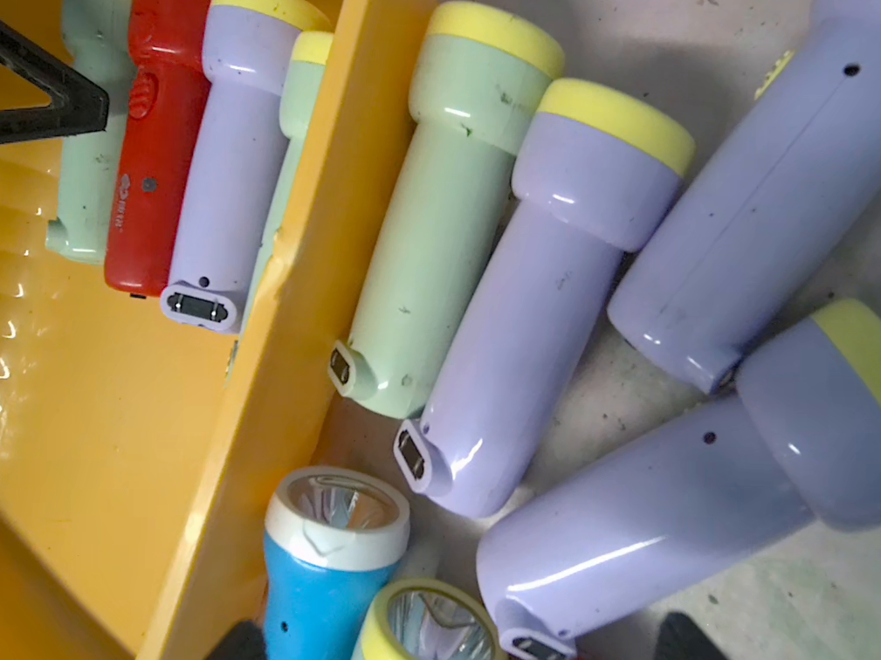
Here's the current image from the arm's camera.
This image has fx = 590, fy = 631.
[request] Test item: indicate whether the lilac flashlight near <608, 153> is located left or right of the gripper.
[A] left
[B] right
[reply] [B]
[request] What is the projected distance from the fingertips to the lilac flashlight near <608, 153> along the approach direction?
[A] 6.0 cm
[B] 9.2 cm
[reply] [B]
